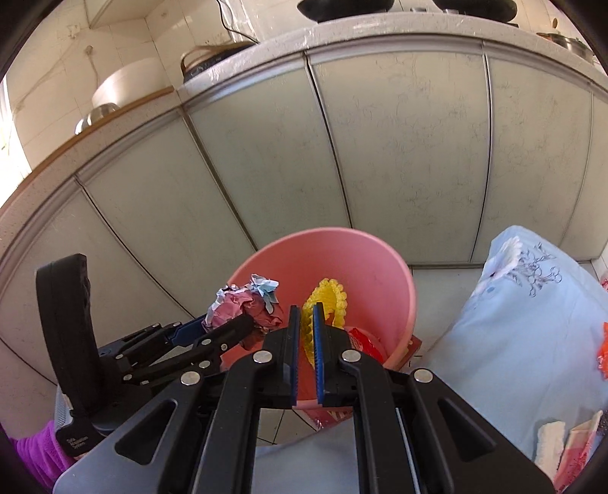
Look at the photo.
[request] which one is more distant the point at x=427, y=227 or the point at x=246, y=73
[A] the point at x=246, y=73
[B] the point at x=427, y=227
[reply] [B]
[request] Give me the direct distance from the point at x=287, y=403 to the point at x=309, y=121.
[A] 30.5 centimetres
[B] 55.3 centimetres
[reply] [B]
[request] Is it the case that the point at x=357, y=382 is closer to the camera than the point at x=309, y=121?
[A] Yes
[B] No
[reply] [A]
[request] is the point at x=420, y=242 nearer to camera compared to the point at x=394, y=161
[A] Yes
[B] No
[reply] [B]
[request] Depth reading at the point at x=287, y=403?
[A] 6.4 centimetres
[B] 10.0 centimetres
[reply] [A]
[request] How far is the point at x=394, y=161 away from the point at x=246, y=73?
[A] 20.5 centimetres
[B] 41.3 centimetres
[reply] [B]
